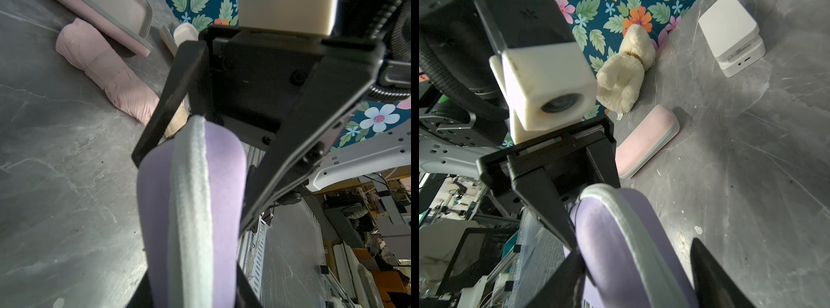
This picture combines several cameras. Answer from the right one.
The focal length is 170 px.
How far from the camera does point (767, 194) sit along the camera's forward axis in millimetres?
203

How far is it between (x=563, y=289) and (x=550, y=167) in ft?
0.275

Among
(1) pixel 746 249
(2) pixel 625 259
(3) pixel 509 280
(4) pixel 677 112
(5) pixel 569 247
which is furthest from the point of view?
(3) pixel 509 280

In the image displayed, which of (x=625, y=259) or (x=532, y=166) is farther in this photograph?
(x=532, y=166)

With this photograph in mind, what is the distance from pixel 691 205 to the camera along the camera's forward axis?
0.271m

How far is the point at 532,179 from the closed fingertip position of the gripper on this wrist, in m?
0.083

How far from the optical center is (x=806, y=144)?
19.1 cm

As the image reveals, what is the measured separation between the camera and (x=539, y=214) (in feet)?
0.393

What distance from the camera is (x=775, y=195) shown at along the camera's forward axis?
0.197m

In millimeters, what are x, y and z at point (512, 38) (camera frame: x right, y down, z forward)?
(-46, -45, 74)

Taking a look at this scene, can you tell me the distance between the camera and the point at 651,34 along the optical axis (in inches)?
22.20

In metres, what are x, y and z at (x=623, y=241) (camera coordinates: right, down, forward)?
(0.000, 0.032, 0.070)

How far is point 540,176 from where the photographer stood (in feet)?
0.423

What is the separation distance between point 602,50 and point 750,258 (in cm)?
61.9

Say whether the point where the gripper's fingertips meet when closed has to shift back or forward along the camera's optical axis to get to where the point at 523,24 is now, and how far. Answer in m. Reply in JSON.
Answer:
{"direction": "back", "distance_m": 0.018}

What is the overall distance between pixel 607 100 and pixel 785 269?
46.2 cm

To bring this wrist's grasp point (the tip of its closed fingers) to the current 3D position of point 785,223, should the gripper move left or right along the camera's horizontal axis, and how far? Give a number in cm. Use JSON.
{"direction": "right", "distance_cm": 17.2}

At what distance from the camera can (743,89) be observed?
27.6 centimetres

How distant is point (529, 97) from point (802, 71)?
1.085 ft

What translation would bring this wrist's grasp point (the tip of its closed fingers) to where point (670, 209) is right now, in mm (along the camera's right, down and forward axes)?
(74, 41, 203)

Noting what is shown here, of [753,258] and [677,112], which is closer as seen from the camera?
[753,258]

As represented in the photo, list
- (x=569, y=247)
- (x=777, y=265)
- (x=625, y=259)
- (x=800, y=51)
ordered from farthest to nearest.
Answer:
(x=800, y=51), (x=777, y=265), (x=569, y=247), (x=625, y=259)

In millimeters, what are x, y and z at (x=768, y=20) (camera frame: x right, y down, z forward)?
(257, -222, 286)

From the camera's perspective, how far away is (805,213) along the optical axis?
17.4cm

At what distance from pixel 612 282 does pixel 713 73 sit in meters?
0.380

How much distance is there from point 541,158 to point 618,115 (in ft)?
1.438

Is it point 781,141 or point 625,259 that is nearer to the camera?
point 625,259
